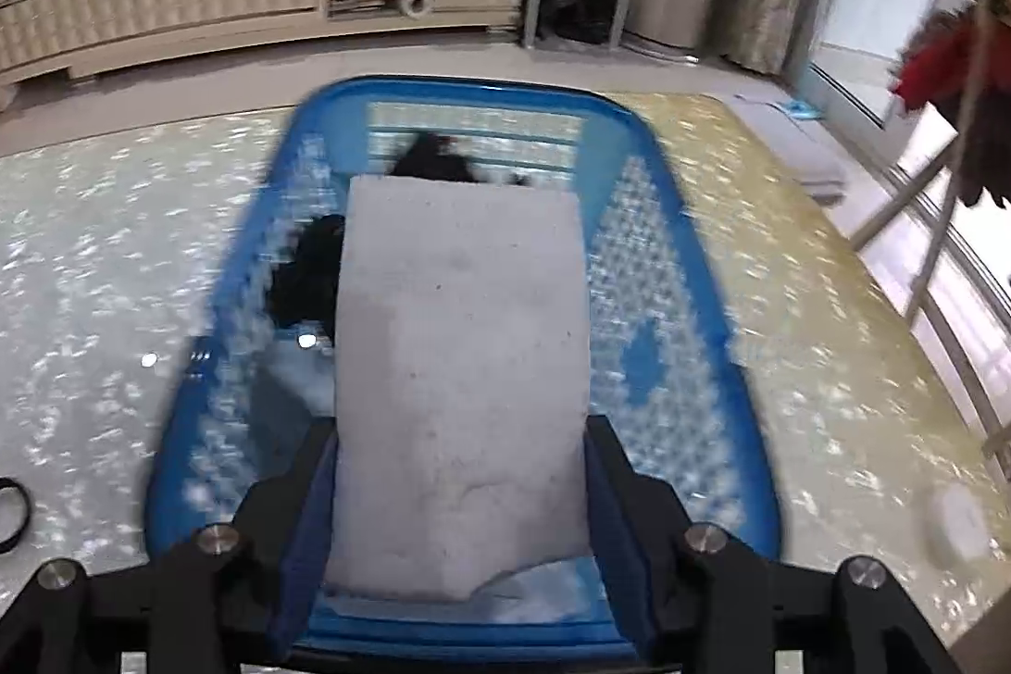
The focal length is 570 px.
**Check whether the width of the dirty white fluffy cloth at [465, 316] is under 10cm.**
Yep.

**The dirty white fluffy cloth at [465, 316] is how far from the camera? Use cm. Roughly is fine.**
Roughly 12cm.

